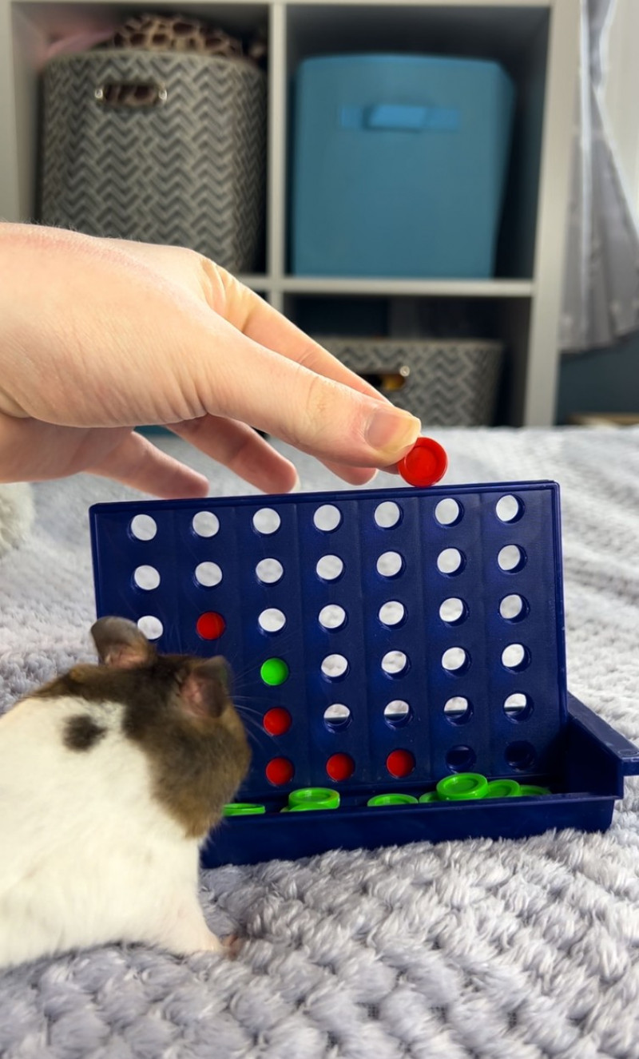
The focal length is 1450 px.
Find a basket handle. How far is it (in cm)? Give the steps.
Position in the image: (132, 94)
Opposite edges: (93, 94), (168, 94)
Span in the image = 168 - 93 = 75 px
Actual span ≈ 9.4 cm
Depth = focal length · actual span / span in the image = 1450 · 9.4 / 75 = 181.7 cm
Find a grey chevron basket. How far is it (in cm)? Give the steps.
Position in the image: (157, 150)
Opposite edges: (45, 104), (263, 195)
Span in the image = √((263 - 45)² + (195 - 104)²) = 236 px
Actual span ≈ 30.4 cm
Depth = focal length · actual span / span in the image = 1450 · 30.4 / 236 = 186.8 cm
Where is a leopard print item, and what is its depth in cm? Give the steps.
Position in the image: (175, 36)
Opposite edges: (117, 29), (240, 44)
Span in the image = √((240 - 117)² + (44 - 29)²) = 124 px
Actual span ≈ 16.0 cm
Depth = focal length · actual span / span in the image = 1450 · 16.0 / 124 = 187.1 cm
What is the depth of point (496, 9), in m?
1.870
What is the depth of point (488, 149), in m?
1.869
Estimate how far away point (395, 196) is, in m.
1.875
